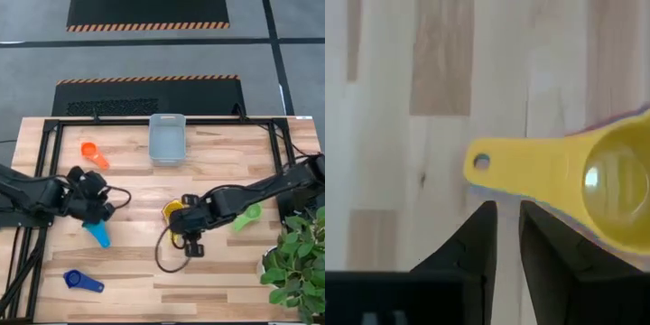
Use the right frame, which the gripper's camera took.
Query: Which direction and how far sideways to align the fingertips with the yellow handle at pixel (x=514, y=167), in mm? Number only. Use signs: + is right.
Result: 11
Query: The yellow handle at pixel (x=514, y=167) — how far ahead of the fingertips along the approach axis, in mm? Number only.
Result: 76
